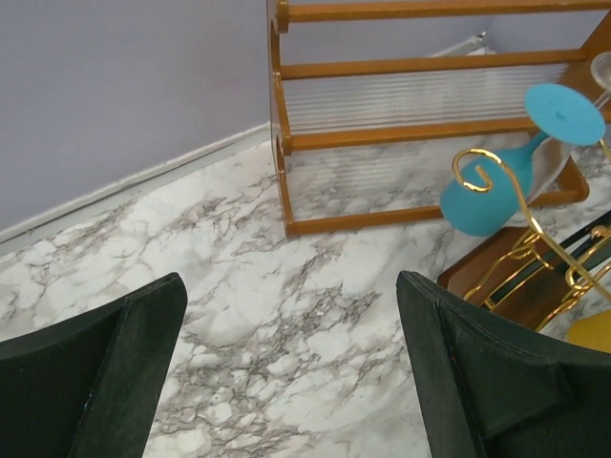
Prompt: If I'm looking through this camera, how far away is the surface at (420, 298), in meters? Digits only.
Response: 0.121

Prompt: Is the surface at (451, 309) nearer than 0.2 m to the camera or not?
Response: yes

